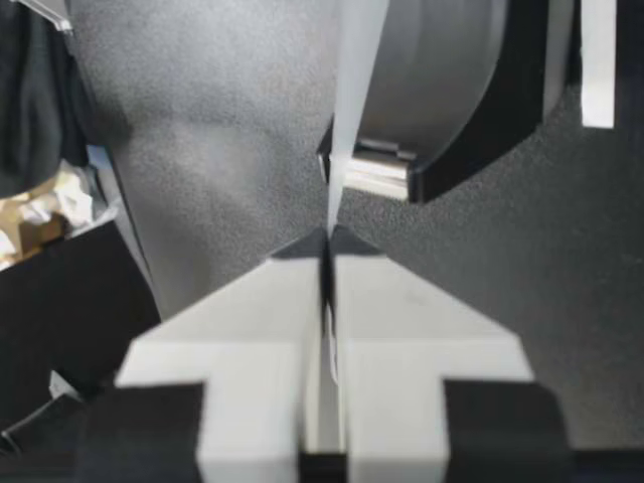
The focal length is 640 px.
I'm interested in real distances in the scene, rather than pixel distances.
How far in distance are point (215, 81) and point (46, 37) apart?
0.410 metres

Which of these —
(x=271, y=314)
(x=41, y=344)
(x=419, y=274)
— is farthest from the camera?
(x=41, y=344)

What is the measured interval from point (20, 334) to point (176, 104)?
5.412 feet

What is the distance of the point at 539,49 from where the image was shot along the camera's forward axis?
0.528ft

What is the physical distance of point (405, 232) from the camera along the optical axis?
0.253m

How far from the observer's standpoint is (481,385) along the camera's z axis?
0.198 ft

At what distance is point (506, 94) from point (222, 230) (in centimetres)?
22.0

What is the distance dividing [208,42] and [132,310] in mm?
1739

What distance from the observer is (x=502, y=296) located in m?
0.232

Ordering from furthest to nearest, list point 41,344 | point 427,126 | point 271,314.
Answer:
point 41,344, point 427,126, point 271,314

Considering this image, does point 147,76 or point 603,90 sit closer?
point 603,90

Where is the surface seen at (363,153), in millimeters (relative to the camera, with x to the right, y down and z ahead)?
(11, -24, 161)

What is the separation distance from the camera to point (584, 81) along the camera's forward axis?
179mm

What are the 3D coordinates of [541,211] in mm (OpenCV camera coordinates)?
(71, -13, 206)

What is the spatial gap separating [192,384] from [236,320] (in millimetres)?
13

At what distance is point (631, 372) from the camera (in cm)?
20.7

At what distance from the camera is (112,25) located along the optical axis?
1.127 ft

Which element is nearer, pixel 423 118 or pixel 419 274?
pixel 423 118

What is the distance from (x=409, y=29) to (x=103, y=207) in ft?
5.870

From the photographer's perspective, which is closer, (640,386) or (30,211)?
(640,386)

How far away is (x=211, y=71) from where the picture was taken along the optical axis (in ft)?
0.980

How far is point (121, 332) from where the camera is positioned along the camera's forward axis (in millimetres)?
1916

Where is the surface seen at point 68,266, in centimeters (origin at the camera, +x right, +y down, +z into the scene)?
(-71.8, 4.4, 184.0)
